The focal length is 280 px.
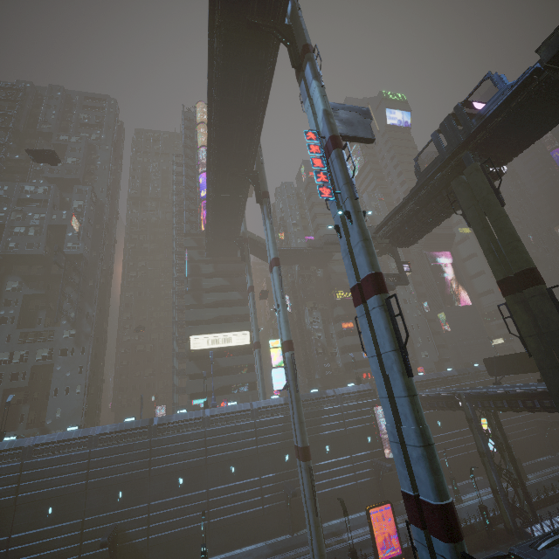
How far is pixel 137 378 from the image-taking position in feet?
222

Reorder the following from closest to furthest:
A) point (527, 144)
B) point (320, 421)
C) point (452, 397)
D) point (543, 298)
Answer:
1. point (543, 298)
2. point (527, 144)
3. point (452, 397)
4. point (320, 421)

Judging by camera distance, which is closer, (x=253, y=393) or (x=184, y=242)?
(x=253, y=393)

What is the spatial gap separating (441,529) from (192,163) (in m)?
68.9

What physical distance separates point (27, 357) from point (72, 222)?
23.8 meters

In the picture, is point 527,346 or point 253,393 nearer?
point 527,346

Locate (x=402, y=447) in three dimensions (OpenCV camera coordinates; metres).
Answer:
(5.08, 6.96, 11.57)

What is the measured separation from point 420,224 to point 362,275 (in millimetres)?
17944

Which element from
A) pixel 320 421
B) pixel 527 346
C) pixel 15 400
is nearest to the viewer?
pixel 527 346

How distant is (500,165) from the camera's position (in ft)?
70.3

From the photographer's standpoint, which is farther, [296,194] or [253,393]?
[296,194]

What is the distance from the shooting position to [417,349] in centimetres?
5934

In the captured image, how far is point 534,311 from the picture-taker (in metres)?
15.9

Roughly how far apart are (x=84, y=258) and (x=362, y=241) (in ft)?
174

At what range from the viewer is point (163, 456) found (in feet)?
103

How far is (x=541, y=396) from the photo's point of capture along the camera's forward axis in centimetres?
2225

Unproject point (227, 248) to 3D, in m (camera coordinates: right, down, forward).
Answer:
(-9.85, -5.88, 52.97)

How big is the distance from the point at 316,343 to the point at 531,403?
1294 inches

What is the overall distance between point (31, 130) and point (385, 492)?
9243cm

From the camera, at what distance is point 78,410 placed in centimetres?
4266

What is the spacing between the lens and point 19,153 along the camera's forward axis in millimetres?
57094

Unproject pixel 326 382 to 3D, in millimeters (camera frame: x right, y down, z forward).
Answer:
(8673, 19048, 51875)

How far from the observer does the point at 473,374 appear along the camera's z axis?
4597cm
